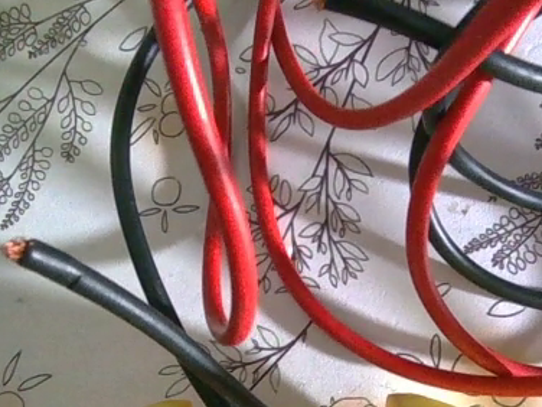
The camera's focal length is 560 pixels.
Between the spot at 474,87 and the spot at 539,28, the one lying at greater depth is the spot at 539,28.
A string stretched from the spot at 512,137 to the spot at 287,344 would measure 5.4 centimeters.
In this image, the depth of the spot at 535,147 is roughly 9.8 centimeters.
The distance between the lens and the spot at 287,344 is 10.0 centimeters.
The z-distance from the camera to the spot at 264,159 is 10.2 centimeters.
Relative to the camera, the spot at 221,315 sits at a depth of 9.9 centimeters.
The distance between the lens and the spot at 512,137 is 9.9 centimeters.
